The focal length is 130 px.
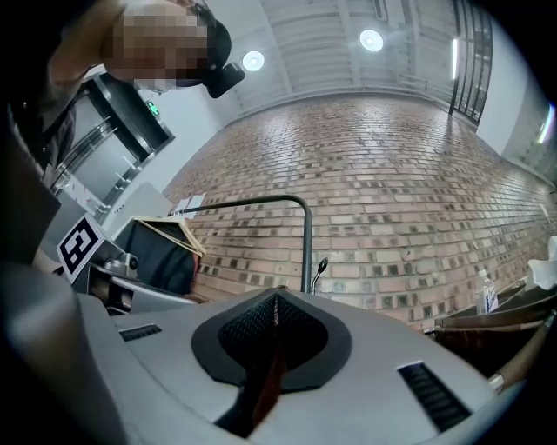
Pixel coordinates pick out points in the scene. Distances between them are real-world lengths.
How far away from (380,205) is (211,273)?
38.25 inches

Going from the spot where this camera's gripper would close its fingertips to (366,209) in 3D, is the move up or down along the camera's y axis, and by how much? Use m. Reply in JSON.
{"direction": "up", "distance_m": 0.115}

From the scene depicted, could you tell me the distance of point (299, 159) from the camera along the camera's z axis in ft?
3.230

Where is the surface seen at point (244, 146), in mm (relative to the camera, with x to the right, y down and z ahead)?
(-460, -994, 1550)

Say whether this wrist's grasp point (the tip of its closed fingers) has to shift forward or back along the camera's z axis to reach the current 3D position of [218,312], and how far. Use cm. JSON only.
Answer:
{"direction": "back", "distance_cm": 4.3}

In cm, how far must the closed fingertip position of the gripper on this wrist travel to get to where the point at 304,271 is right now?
23.7

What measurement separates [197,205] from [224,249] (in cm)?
64.7

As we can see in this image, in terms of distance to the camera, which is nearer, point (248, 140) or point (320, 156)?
point (320, 156)

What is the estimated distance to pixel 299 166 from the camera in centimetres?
93.4

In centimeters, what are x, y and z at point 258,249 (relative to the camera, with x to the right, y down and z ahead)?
(-10.3, 13.7, 65.6)

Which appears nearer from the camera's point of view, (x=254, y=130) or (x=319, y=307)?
(x=319, y=307)

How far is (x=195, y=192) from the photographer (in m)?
1.263

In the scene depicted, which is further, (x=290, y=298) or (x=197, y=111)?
(x=197, y=111)

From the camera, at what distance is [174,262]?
600 mm

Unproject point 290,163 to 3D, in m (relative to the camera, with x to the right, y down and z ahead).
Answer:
(0.087, -0.465, 0.991)

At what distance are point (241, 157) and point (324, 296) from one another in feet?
4.864

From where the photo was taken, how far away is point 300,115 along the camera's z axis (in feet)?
5.677

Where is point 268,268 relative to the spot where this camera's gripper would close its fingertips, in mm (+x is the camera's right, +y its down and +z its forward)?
(-42, 163, 477)

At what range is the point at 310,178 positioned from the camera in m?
0.826

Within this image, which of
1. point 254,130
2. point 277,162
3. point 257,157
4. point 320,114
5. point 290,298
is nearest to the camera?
point 290,298

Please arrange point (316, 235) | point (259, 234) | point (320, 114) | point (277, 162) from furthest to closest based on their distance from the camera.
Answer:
point (320, 114)
point (277, 162)
point (259, 234)
point (316, 235)

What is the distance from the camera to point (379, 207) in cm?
57.0

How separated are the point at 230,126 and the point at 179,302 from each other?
3.974 metres

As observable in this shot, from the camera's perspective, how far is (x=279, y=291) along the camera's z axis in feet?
0.349

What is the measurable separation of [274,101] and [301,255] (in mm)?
4301

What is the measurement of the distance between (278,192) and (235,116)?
426.2 cm

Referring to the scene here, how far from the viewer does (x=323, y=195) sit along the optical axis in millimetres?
719
